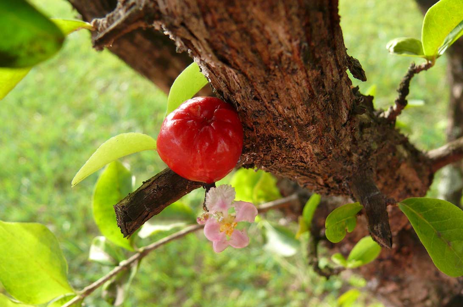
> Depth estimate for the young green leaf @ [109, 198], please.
20.7 cm
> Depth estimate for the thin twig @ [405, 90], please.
18.6 cm
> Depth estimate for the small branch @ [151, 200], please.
15.4 cm
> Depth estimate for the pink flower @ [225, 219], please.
16.0 cm
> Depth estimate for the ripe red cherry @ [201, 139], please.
14.7 cm
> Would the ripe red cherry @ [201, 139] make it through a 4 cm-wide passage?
Yes
